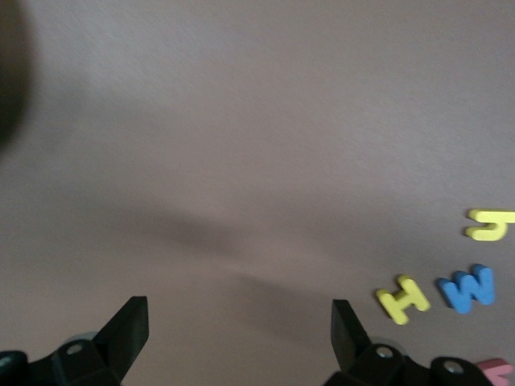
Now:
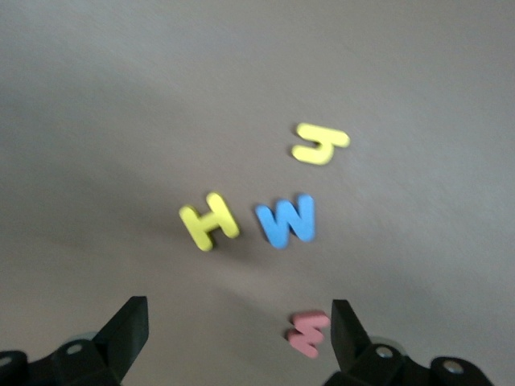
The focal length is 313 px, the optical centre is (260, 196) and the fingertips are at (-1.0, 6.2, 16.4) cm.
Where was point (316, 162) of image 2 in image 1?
[492, 239]
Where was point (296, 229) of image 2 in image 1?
[478, 296]
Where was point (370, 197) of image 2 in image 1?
out of view
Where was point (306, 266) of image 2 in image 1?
[486, 324]
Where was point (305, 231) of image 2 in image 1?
[486, 297]
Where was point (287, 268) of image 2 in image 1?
[470, 327]
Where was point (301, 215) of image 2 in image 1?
[482, 285]
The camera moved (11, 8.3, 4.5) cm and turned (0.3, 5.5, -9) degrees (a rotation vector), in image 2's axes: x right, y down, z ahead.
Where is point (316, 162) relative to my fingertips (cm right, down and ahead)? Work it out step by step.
Match in image 1: (492, 239)
Lens distortion: small
With the camera's turn undone = (492, 239) rotated by (-0.3, -5.5, 9) degrees = (440, 269)
Disparity in x = 440 − 316 = 124 px
Pixels from centre = 440 − 260 = 180 px
Depth = (focal length × move right − pixels from centre × move ahead) ÷ disparity = (313 × 11 − 180 × 4.5) ÷ 124 = (3443 − 810) ÷ 124 = 2633 ÷ 124 = 21.2 cm
Right of the camera = (x − centre x) × depth ÷ focal length = (316 − 260) × 21.2 ÷ 313 = 3.8 cm
Down from the camera = (y − centre y) × depth ÷ focal length = (162 − 196) × 21.2 ÷ 313 = -2.3 cm
Offset = (right, down, depth) − fingertips = (3.8, -2.3, 21.2) − (-1.0, 6.2, 16.4) = (4.8, -8.5, 4.8) cm
Between the fingers? no
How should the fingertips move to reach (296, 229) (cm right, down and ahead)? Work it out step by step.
Match in image 1: (478, 296)
Lens distortion: small
With the camera's turn undone = (478, 296) rotated by (-0.3, -5.5, 9) degrees = (420, 321)
Disparity in x = 420 − 296 = 124 px
Pixels from centre = 420 − 260 = 160 px
Depth = (focal length × move right − pixels from centre × move ahead) ÷ disparity = (313 × 11 − 160 × 4.5) ÷ 124 = (3443 − 720) ÷ 124 = 2723 ÷ 124 = 22.0 cm
Right of the camera = (x − centre x) × depth ÷ focal length = (296 − 260) × 22.0 ÷ 313 = 2.5 cm
Down from the camera = (y − centre y) × depth ÷ focal length = (229 − 196) × 22.0 ÷ 313 = 2.3 cm
Offset = (right, down, depth) − fingertips = (2.5, 2.3, 22.0) − (-1.0, 6.2, 16.4) = (3.5, -3.9, 5.6) cm
Between the fingers? no
